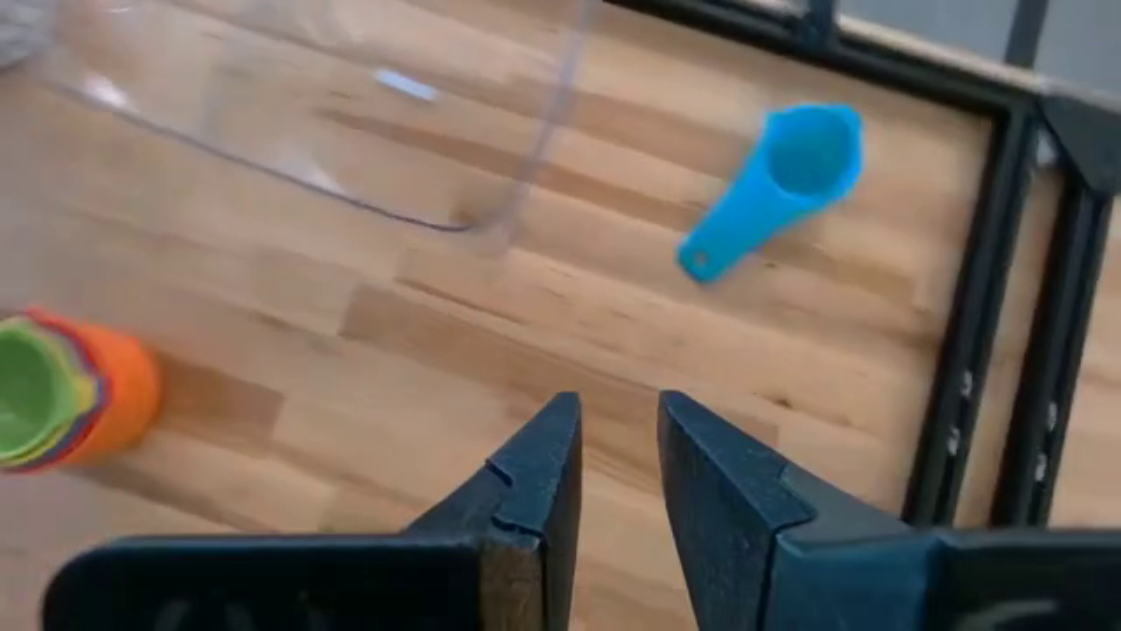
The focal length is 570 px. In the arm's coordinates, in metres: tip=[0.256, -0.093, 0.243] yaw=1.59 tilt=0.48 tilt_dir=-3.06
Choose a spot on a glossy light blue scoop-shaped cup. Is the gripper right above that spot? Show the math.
Glossy light blue scoop-shaped cup: pixel (799, 174)
Going straight down, the gripper lands at: (600, 394)
Error right in the image ≈ 0.124 m
Error up in the image ≈ 0.138 m
Image right, in the arm's axes = (cos(yaw), sin(yaw)) = (cos(1.59), sin(1.59)) = (-0.019, 1.000)
Image up, in the arm's axes = (-sin(yaw), cos(yaw)) = (-1.000, -0.019)
Move = error right × image right + error up × image up = 0.124 × (-0.019, 1.000) + 0.138 × (-1.000, -0.019) = (-0.140, 0.121) m
Target = tip + move = (0.256, -0.093) + (-0.140, 0.121) = (0.116, 0.028) m
Distance to move = √((-0.140)² + 0.121²) = 0.185 m
Lined up (within 0.02 m)? 0.185 ≥ 0.02, so no
